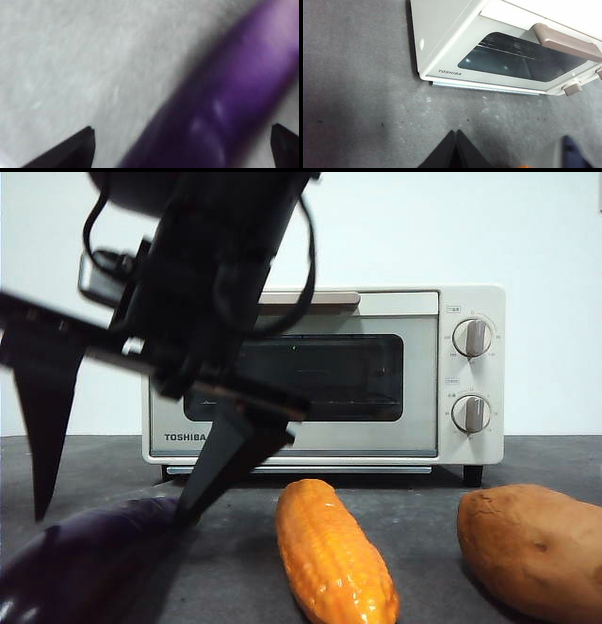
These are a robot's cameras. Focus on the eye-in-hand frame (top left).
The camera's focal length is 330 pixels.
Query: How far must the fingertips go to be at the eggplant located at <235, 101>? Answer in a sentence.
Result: The straight-line distance between the gripper tips and the eggplant located at <235, 101> is 0.025 m.
